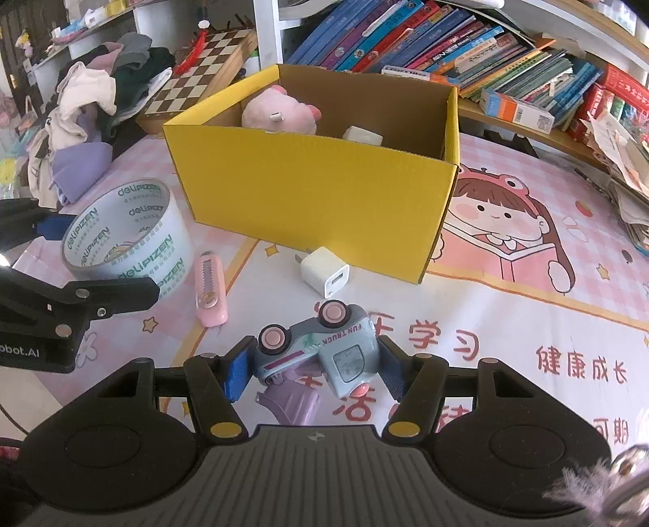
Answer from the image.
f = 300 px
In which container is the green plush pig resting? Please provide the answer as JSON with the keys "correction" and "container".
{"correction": "The plush pig is pink, not green.", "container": "the large open box"}

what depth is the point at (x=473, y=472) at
3.8 centimeters.

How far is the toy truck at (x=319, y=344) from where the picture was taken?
12.2 centimeters.

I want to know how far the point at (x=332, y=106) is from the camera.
35.8 centimeters.

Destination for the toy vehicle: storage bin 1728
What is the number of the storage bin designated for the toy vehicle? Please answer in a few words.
Bin 1728

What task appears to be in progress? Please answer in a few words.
Gripping a toy vehicle, possibly to tidy it away

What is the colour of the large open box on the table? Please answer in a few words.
Yellow

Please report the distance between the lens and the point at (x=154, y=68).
49.3 centimeters.

